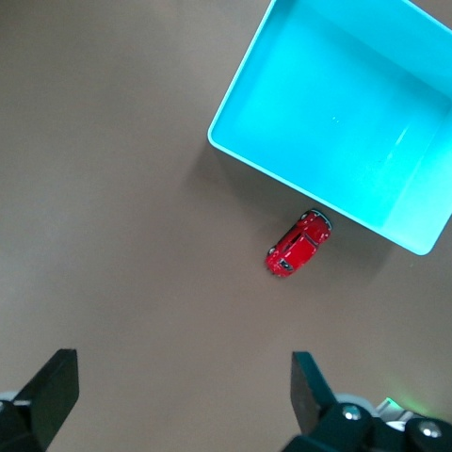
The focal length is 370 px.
The vertical direction in the picture that takes the toy to the blue box at [357, 101] is up.
To line the blue box at [357, 101] up with the gripper, the robot's other arm would have to move it in this image to the left.
The gripper is, relative to the toy in this image, on the left.
